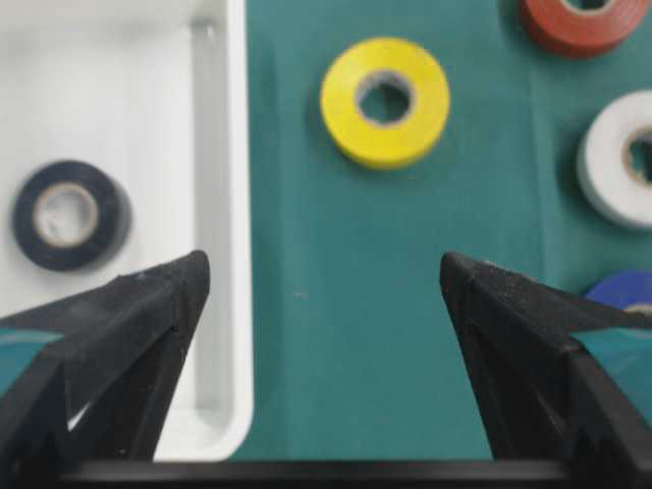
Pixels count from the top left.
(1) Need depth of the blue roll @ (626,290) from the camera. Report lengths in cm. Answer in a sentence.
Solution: In camera coordinates, the blue roll @ (626,290) has a depth of 35.4 cm.
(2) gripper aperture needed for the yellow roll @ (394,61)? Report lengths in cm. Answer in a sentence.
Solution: The yellow roll @ (394,61) is roughly 7.5 cm across.
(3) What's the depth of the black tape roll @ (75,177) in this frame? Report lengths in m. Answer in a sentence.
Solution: The black tape roll @ (75,177) is at a depth of 0.384 m.
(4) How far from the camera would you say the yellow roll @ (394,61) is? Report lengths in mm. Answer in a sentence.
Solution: The camera is separated from the yellow roll @ (394,61) by 384 mm.
